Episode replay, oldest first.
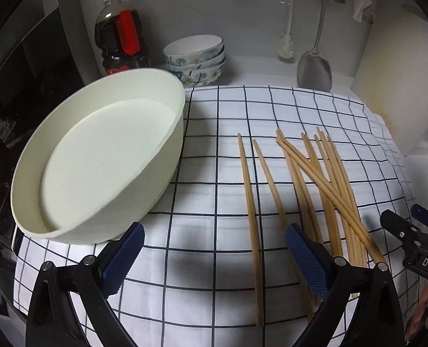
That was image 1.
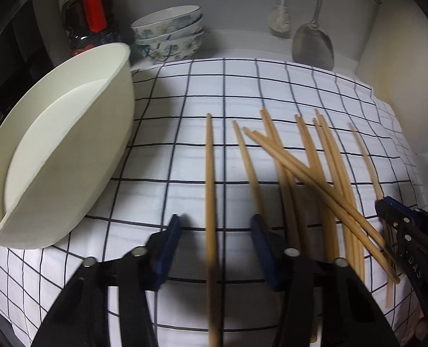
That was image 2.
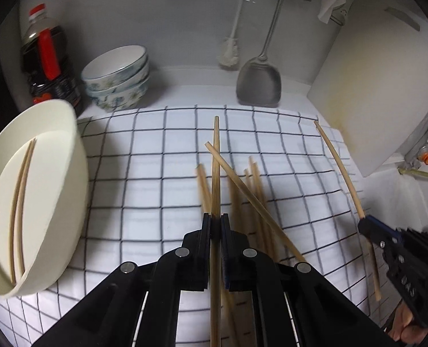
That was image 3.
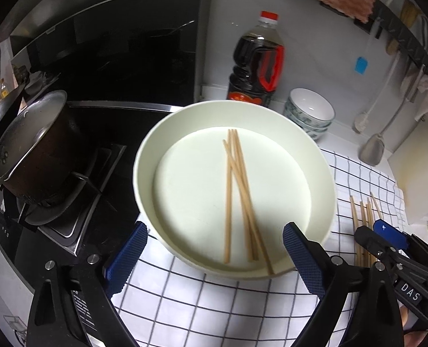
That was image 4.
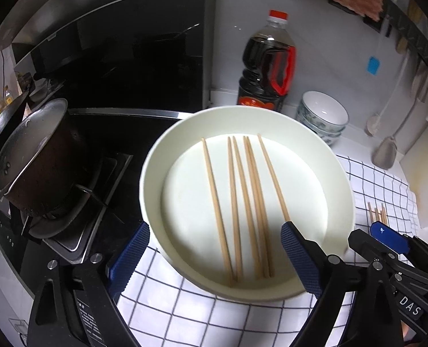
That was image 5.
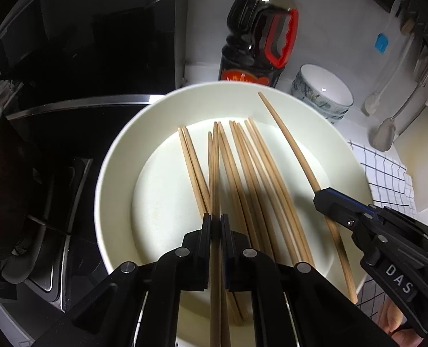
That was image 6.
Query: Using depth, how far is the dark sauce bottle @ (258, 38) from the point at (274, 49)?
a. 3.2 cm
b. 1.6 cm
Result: a
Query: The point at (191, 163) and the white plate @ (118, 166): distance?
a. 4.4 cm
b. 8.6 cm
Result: b
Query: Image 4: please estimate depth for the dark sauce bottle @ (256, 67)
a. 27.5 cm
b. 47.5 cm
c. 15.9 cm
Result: a
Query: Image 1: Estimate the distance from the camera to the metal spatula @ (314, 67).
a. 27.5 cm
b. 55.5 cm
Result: a
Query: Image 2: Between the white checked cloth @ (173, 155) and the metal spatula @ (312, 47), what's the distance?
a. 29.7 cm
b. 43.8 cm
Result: a
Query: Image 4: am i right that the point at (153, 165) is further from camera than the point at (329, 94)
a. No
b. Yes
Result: a
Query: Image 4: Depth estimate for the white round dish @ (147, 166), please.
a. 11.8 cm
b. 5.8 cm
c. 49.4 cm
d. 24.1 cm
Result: d
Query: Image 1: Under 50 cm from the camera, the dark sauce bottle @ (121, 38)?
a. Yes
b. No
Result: a
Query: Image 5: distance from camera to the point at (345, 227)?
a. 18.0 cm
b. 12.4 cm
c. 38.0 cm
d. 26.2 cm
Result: a
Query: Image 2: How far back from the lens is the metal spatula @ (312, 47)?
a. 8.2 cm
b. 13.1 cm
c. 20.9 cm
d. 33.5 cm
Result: c
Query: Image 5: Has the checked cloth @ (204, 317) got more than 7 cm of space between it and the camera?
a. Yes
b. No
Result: a
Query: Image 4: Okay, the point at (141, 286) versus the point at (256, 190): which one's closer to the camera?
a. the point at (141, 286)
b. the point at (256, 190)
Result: a
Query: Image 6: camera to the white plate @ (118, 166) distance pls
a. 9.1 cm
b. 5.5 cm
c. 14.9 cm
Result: c
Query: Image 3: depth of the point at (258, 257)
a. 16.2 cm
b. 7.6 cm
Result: b
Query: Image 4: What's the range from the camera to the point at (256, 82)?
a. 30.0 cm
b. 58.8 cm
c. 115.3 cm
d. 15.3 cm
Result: a
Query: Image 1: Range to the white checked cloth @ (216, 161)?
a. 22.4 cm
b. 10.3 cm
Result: a
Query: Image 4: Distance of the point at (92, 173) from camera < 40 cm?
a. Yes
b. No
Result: a
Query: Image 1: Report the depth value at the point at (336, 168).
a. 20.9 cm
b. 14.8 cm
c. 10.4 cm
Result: a
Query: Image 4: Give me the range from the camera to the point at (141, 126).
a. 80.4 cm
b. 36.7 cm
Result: b
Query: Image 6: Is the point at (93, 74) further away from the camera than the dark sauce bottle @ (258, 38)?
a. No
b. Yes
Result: b
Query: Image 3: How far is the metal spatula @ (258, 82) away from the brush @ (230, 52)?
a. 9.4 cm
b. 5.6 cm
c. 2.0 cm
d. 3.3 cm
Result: a
